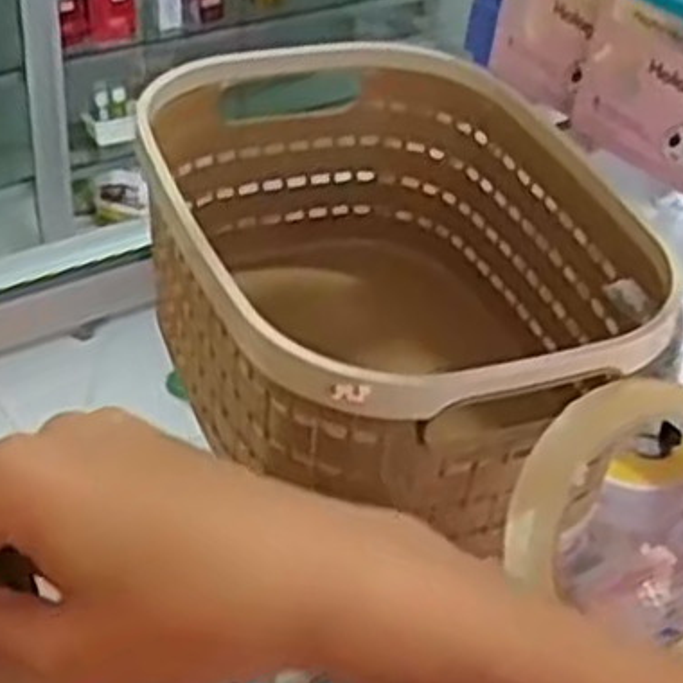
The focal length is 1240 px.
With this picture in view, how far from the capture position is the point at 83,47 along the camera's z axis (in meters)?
1.956

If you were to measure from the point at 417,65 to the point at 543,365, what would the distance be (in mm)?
187

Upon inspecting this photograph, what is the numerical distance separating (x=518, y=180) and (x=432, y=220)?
6.2 cm

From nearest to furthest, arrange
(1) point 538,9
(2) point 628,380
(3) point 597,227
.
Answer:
1. (2) point 628,380
2. (3) point 597,227
3. (1) point 538,9

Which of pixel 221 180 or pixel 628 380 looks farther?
pixel 221 180

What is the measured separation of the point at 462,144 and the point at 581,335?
10.8 centimetres

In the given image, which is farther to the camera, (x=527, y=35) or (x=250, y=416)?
(x=527, y=35)

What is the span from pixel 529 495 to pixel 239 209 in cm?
23.1

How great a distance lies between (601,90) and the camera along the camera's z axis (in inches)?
19.77

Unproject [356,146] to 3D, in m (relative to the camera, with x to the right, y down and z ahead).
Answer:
(0.007, -0.088, 0.564)

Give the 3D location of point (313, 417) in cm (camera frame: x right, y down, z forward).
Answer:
(-0.9, 2.4, 38.4)

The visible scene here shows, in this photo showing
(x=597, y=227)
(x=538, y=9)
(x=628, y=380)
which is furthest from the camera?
(x=538, y=9)

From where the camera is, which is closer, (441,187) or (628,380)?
(628,380)

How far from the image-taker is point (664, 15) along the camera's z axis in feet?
1.525

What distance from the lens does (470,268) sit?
558 millimetres

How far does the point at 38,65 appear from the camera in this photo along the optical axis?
183.8 cm

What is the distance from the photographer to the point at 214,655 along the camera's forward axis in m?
0.281

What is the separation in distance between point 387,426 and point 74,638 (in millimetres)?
129

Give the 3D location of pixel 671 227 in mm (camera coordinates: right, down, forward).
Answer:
(152, -52, 576)

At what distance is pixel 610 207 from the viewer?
1.499 ft

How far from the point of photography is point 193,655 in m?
0.281

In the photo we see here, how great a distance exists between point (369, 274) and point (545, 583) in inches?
8.63

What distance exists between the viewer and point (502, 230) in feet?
1.744
